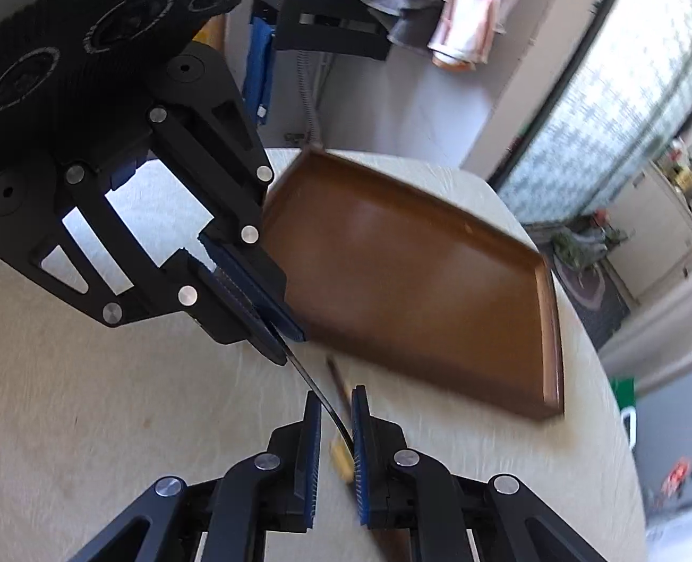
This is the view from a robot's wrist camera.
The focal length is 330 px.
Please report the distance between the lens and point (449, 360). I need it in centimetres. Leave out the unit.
22.1
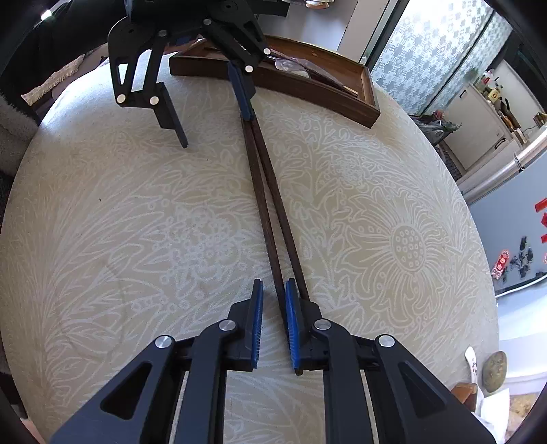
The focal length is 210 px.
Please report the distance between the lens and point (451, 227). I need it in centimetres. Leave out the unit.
18.9
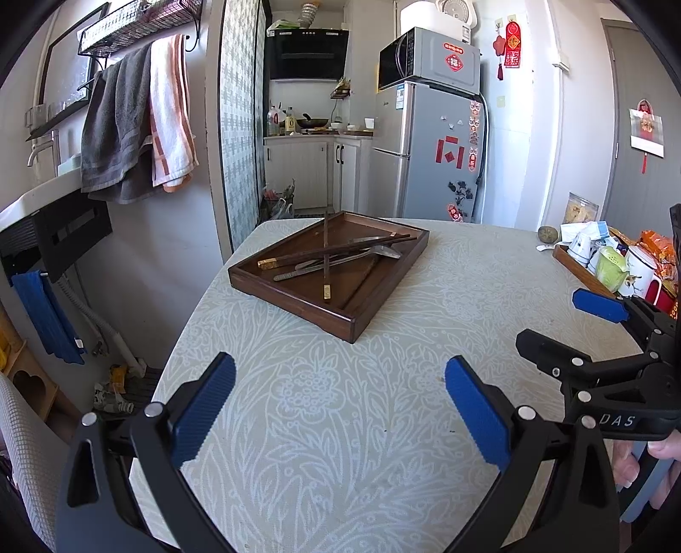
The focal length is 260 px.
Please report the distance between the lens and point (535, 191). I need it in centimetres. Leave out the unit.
79.9
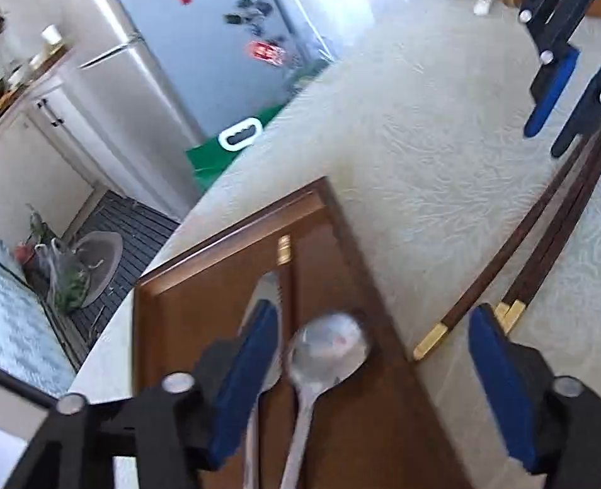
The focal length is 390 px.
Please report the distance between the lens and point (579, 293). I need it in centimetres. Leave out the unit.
16.3
